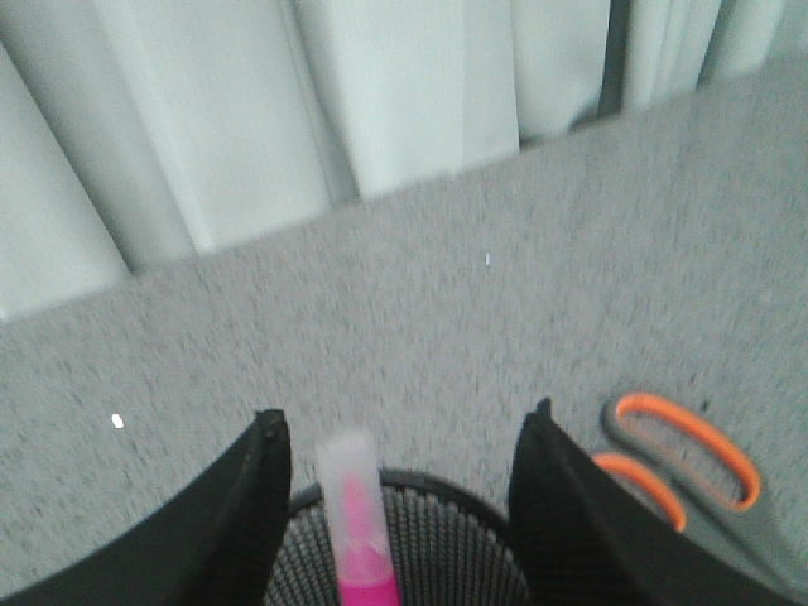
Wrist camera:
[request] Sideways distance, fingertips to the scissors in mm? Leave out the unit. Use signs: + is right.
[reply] +129
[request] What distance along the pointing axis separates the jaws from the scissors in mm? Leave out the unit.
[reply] 93
